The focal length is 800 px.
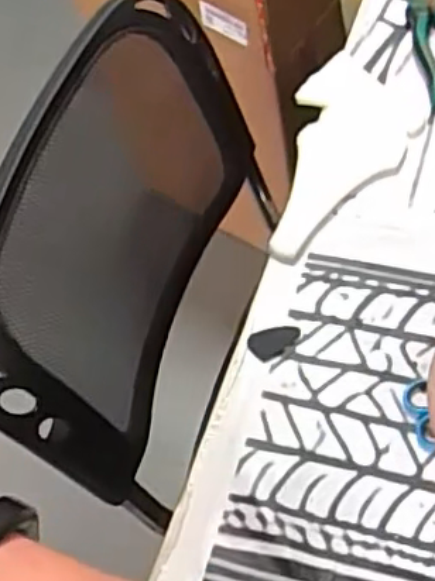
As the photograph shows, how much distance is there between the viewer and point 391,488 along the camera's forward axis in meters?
0.563

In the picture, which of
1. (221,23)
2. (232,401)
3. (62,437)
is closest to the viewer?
(232,401)

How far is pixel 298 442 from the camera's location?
59.3 centimetres

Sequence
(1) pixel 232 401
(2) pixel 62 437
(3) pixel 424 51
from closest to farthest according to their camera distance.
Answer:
(1) pixel 232 401
(2) pixel 62 437
(3) pixel 424 51

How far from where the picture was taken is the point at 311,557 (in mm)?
542

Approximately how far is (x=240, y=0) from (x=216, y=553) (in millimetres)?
784

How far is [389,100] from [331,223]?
161mm

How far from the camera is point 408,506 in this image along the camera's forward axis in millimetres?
554

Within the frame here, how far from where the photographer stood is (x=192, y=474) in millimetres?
598

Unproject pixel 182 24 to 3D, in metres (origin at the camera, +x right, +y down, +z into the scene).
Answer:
(-0.035, -0.284, 0.874)

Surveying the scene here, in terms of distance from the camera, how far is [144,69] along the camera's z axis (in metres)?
0.830

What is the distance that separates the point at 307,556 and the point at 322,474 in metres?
0.061

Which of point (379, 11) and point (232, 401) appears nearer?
point (232, 401)

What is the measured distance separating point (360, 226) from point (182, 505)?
27.8cm

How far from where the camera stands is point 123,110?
0.865m

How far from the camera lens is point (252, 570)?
1.791ft

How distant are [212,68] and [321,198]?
0.280 meters

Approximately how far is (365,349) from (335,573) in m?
0.174

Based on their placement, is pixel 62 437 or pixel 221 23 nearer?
pixel 62 437

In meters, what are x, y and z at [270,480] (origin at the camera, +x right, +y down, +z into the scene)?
(0.039, 0.138, 0.580)

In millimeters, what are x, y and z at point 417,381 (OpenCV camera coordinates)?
(154, 70, 603)

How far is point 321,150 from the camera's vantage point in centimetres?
74.1

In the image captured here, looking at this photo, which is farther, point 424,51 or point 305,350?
point 424,51
